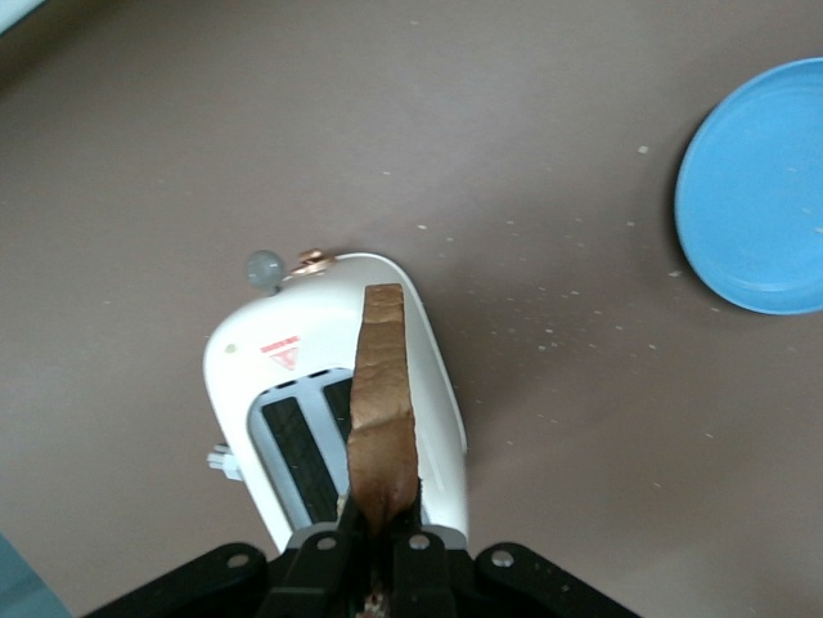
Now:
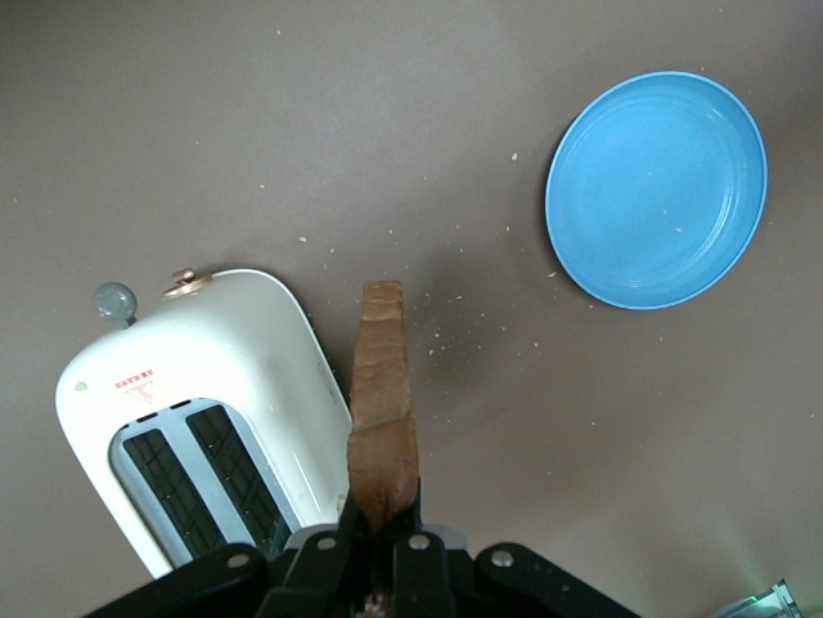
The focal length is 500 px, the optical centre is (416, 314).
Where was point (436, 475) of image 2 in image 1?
[537, 477]
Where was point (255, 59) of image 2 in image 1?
[389, 49]
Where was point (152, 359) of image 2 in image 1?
[296, 327]
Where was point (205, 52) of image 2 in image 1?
[342, 42]
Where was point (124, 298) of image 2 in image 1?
[274, 265]
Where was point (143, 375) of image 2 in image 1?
[288, 341]
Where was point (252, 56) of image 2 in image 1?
[387, 45]
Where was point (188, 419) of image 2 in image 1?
[324, 389]
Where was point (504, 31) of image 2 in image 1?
[641, 20]
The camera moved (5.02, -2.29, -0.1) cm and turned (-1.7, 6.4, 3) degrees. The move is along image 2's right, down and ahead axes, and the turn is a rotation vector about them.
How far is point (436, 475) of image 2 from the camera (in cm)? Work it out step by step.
Same point in image 1: (537, 477)
Lens distortion: small
Without the rotation = (537, 477) rotated by (1.7, -6.4, -3) degrees = (486, 453)
Shift in x = 486 - 436 = 50 px
Pixels from centre = 486 - 416 = 70 px
Depth = (focal length × move right - pixels from centre × move ahead) / shift = (500 × 5.02 - 70 × (-0.1)) / 50 = (2510 - (-7)) / 50 = 2517 / 50 = 50.3 cm
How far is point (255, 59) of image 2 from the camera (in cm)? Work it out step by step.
Same point in image 1: (389, 49)
Lens distortion: small
Without the rotation = (389, 49) rotated by (1.7, -6.4, -3) degrees = (317, 29)
Shift in x = 317 - 255 = 62 px
Pixels from centre = 317 - 416 = -99 px
Depth = (focal length × move right - pixels from centre × move ahead) / shift = (500 × 5.02 - (-99) × (-0.1)) / 62 = (2510 - 9.9) / 62 = 2500.1 / 62 = 40.3 cm
